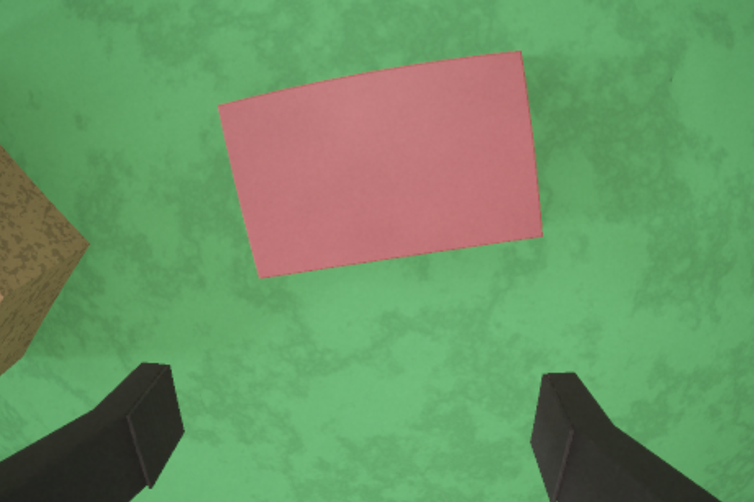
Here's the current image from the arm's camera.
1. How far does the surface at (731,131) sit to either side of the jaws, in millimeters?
right 128
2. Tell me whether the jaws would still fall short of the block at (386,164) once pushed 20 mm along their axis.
yes
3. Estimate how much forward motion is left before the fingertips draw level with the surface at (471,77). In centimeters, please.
3.2
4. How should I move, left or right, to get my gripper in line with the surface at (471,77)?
right
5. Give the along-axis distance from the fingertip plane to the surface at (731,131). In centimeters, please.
5.7
